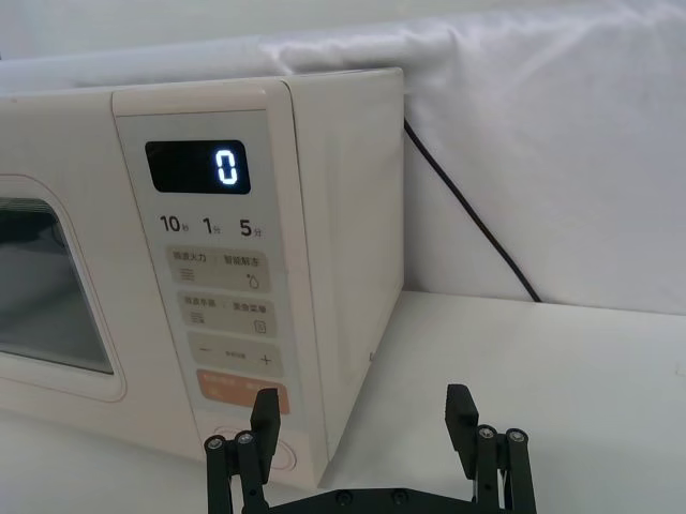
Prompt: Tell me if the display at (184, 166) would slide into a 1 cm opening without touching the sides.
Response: no

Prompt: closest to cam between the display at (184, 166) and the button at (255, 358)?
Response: the display

